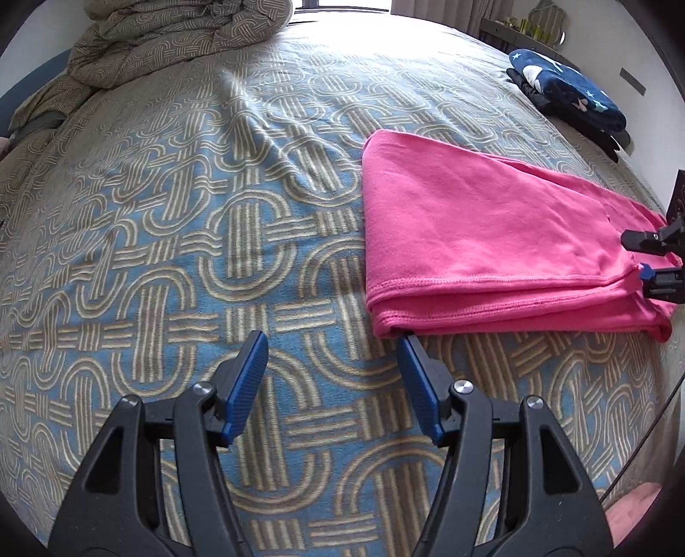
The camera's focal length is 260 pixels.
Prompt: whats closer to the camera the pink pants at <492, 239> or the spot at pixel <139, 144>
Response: The pink pants at <492, 239>

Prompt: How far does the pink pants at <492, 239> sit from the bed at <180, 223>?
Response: 21.5 centimetres

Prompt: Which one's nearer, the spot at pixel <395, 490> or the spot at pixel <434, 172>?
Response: The spot at pixel <395, 490>

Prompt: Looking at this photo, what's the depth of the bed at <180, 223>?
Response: 17.1 centimetres

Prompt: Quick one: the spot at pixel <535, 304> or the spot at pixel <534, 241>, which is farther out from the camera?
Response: The spot at pixel <534, 241>

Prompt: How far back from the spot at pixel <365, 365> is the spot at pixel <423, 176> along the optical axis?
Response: 4.0 centimetres

